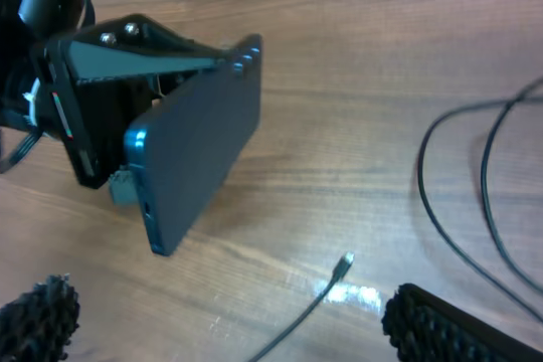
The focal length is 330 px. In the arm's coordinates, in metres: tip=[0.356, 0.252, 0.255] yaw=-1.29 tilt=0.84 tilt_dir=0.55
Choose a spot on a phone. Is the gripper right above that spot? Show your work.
Phone: at (187, 137)
Spot straight below the gripper: (314, 304)
Offset right in the picture ≈ -0.034 m
Offset up in the picture ≈ 0.073 m
Picture right, in the arm's axes = (cos(yaw), sin(yaw)) = (cos(-1.29), sin(-1.29)) = (0.277, -0.961)
Picture up, in the arm's axes = (-sin(yaw), cos(yaw)) = (0.961, 0.277)
Move = offset right × picture right + offset up × picture up = -0.034 × (0.277, -0.961) + 0.073 × (0.961, 0.277) = (0.061, 0.053) m
New position = tip + move = (0.356, 0.252) + (0.061, 0.053) = (0.417, 0.305) m
Distance to move = √(0.061² + 0.053²) = 0.081 m
Lined up (within 0.02 m)? 0.081 ≥ 0.02, so no
